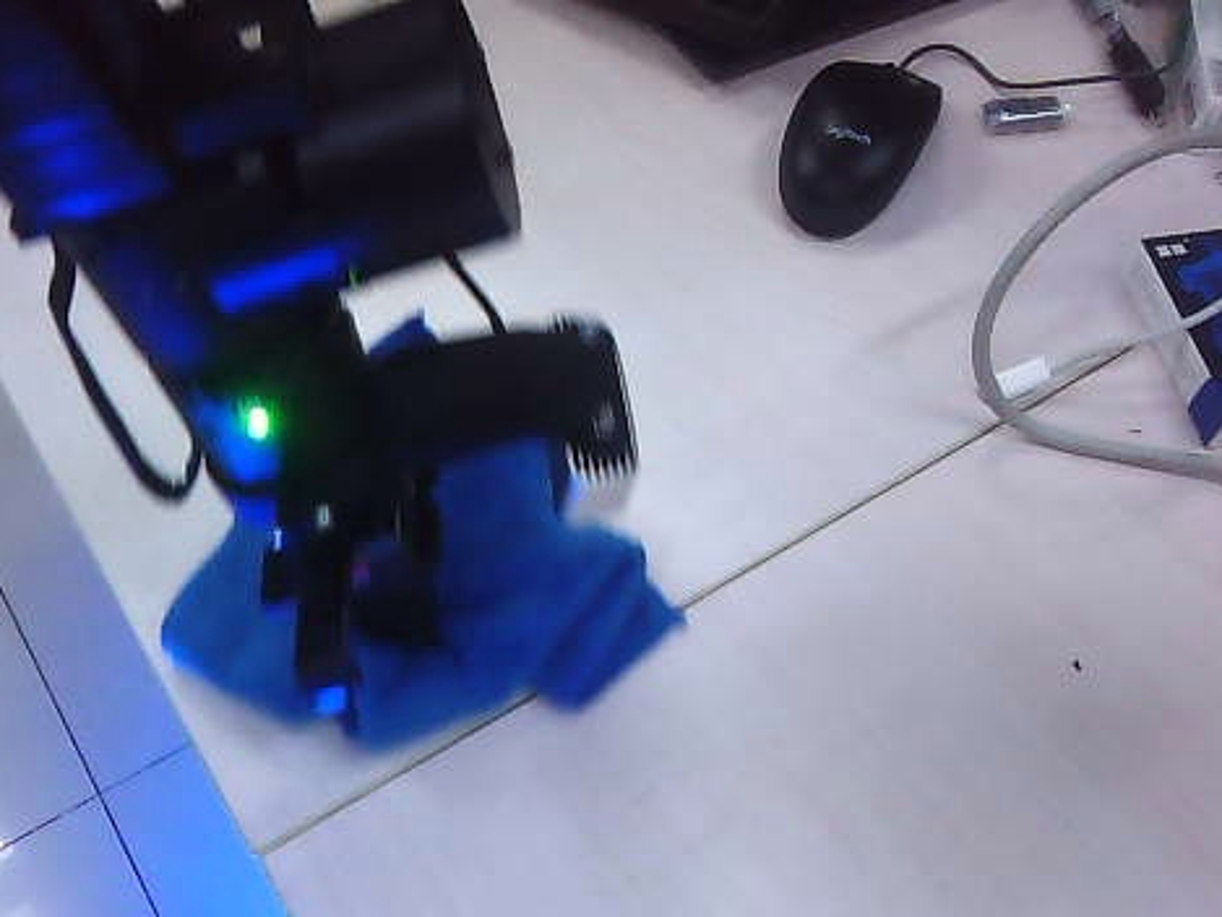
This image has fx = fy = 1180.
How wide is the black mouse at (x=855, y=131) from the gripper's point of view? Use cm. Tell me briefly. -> For the black mouse at (x=855, y=131), the width is 5.9 cm.
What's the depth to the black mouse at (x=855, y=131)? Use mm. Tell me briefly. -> Measured from the camera, the black mouse at (x=855, y=131) is 534 mm away.
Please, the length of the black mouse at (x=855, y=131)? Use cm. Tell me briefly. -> Measured along its longest side, the black mouse at (x=855, y=131) is about 9.0 cm.
